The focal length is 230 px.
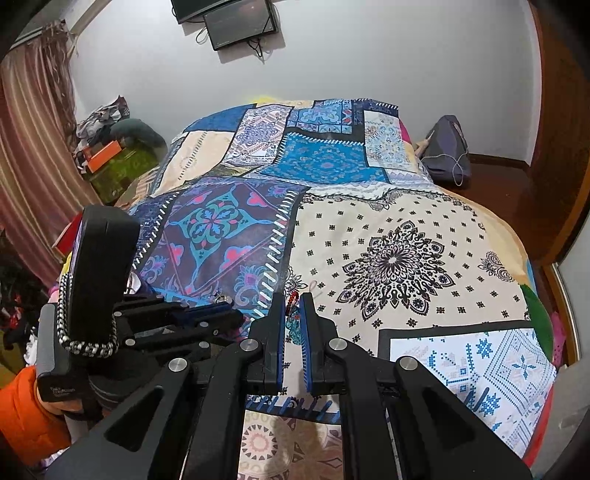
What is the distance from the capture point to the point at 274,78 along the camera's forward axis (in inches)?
43.86

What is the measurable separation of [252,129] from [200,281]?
566 mm

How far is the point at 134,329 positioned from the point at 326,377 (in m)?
0.15

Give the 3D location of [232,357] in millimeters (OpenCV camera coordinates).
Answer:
(-19, 39, 69)

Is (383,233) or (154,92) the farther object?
(154,92)

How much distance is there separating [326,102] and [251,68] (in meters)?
0.83

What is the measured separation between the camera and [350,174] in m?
0.45

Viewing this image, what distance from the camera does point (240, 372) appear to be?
65 mm

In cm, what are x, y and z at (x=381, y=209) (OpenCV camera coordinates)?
(10.6, -3.9, 24.0)

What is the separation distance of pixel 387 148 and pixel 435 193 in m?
0.36

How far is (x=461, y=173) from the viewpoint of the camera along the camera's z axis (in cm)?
92.6

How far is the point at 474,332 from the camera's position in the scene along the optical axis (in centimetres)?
9.7

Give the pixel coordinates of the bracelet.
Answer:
(292, 314)

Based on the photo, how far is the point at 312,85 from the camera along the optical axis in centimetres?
111.9

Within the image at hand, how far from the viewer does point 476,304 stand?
4.50 inches

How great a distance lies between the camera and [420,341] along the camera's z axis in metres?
0.11

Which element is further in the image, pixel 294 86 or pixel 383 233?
pixel 294 86

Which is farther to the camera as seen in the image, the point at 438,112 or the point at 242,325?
the point at 438,112
